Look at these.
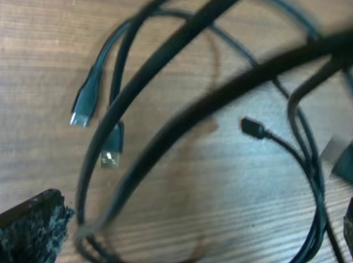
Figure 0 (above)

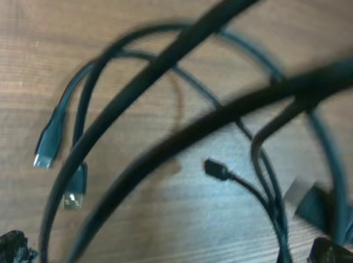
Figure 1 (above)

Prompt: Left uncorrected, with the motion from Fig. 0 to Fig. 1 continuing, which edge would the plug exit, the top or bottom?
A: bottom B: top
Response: A

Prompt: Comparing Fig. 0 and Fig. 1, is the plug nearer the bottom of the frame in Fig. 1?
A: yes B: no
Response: A

